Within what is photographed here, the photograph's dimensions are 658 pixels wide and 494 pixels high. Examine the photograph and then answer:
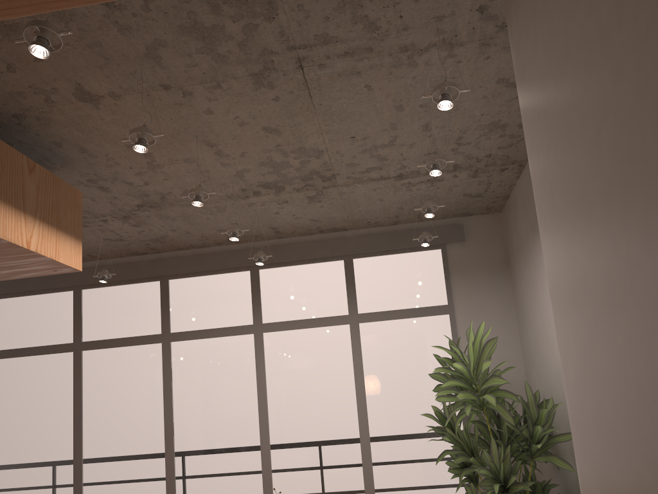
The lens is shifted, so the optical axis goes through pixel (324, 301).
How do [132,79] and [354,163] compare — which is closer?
[132,79]

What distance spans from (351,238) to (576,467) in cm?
306

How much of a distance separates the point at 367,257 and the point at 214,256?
1666 millimetres

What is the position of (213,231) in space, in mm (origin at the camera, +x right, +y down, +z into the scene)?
(-1125, -710, 5739)

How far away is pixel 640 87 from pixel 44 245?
3.38m

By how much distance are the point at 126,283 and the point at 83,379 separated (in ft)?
3.70

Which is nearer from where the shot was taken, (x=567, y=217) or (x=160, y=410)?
(x=567, y=217)

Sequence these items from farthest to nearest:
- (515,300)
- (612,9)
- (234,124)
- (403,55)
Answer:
(515,300) > (234,124) > (403,55) > (612,9)

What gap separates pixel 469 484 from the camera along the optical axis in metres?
5.46

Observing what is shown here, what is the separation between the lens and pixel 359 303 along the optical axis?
5907 millimetres

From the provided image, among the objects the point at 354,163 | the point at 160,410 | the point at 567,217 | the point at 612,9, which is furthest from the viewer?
the point at 160,410

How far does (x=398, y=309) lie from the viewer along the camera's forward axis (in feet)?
19.2

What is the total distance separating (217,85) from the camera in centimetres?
321

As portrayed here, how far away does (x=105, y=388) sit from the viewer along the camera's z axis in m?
6.12

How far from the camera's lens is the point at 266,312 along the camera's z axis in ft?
19.8

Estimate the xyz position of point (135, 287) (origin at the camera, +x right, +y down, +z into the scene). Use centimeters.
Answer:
(-210, -16, 627)

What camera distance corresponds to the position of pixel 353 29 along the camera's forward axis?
283 cm

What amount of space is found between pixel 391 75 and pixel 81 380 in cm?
472

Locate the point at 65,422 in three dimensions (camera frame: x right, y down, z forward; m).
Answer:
(-2.80, 1.30, 6.11)

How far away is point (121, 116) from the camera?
3453mm

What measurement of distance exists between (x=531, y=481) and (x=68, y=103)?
3.81 metres

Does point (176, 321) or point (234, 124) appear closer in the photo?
point (234, 124)

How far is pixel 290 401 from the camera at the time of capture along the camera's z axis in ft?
19.1
